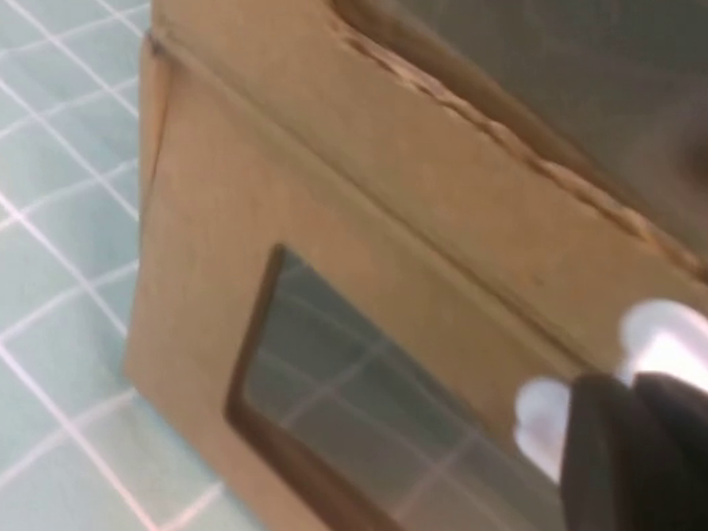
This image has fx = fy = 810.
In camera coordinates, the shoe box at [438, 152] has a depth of 15.3 cm.
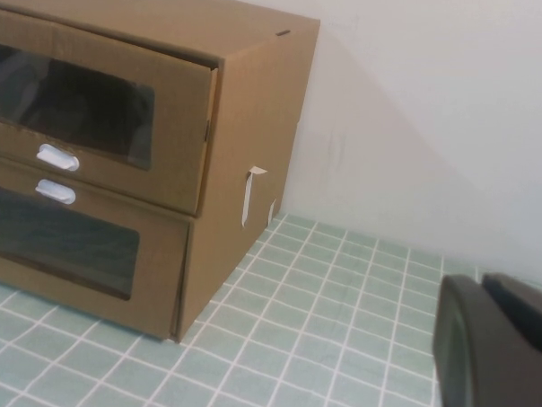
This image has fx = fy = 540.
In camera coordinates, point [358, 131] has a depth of 74.4 cm.
